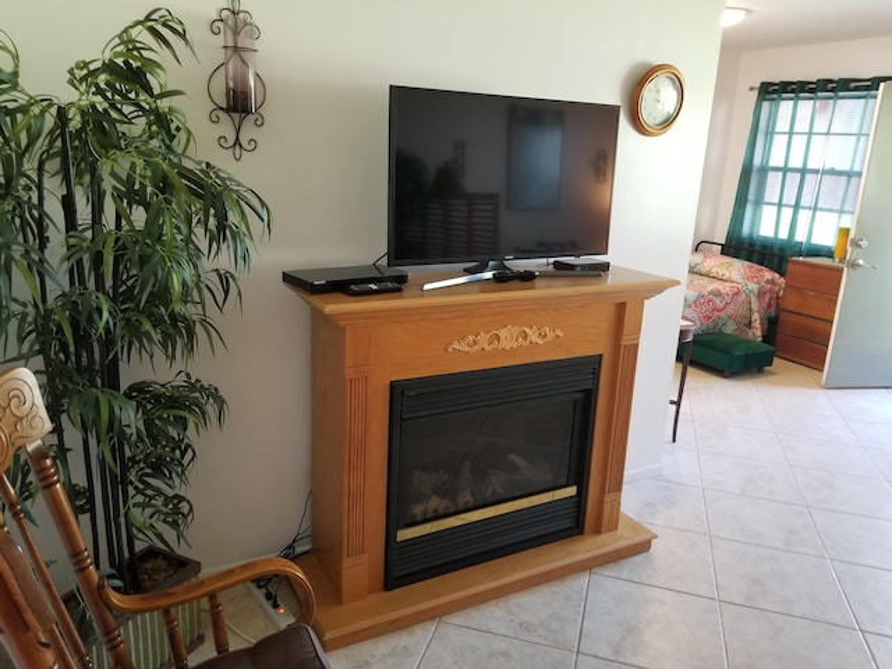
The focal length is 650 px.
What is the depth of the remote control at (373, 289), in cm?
181.0
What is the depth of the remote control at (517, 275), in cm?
211.1
